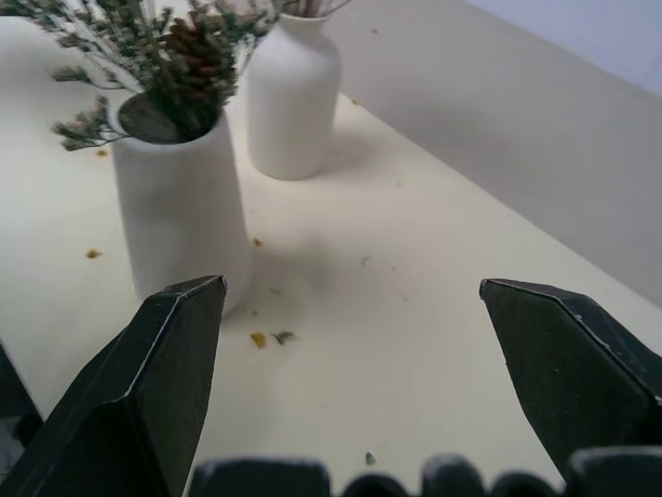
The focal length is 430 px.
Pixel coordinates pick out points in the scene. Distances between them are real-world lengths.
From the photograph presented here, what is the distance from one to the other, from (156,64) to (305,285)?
188 mm

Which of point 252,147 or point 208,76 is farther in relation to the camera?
point 252,147

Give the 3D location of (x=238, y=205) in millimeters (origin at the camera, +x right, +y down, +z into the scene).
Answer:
(-54, -25, 250)

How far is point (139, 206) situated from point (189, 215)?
0.026m

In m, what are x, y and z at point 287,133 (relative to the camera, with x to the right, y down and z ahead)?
(-0.036, -0.095, 0.353)

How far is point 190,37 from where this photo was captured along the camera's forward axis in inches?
7.22

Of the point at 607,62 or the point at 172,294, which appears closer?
the point at 172,294

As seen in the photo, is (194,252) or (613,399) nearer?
(613,399)

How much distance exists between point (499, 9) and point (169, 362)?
0.795 metres

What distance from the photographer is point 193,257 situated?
238 mm

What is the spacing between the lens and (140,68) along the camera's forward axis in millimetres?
185

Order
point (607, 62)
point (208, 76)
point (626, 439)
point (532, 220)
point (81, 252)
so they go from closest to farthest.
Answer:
point (626, 439), point (208, 76), point (81, 252), point (532, 220), point (607, 62)

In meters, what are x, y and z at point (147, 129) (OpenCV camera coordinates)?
(-0.092, -0.060, 0.211)

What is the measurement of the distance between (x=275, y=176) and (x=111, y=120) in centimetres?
19.8

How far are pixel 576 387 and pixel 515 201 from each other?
39.9 cm

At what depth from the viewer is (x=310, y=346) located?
293mm

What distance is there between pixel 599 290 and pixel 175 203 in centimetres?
35.9

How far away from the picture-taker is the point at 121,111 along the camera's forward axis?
0.666 ft

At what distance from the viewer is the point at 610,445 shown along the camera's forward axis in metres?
0.064

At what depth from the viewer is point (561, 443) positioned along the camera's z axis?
75 mm

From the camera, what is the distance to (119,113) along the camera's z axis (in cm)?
20.1

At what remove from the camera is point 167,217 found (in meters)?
0.216

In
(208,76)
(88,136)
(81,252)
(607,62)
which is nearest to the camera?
(88,136)
